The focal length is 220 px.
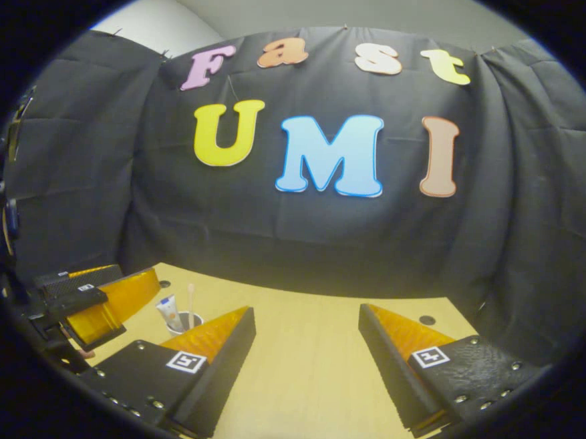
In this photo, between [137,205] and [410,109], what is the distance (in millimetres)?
1337

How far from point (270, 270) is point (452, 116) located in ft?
3.310

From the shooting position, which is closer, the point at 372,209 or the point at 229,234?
the point at 372,209

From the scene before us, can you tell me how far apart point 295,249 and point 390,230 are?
0.350 metres

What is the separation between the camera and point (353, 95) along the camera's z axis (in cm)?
67.5

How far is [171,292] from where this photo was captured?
58.0cm

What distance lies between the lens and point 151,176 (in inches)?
34.58

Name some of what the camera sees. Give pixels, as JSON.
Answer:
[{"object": "toothpaste tube", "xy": [170, 309]}]

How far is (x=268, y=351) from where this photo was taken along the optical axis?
40.0cm

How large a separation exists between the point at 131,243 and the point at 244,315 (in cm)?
113.8

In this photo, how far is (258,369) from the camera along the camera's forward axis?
1.102 feet

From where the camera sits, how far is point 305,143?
0.738 metres

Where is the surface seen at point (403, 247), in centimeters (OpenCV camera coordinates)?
(38.7, 11.2, 67.9)

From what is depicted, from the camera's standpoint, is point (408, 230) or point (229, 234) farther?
point (229, 234)

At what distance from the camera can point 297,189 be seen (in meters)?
0.761

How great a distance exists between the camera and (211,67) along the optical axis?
0.799 m

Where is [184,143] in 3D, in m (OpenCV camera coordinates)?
(-0.510, -0.397, 0.852)

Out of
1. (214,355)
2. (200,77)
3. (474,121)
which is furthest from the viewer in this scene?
(200,77)
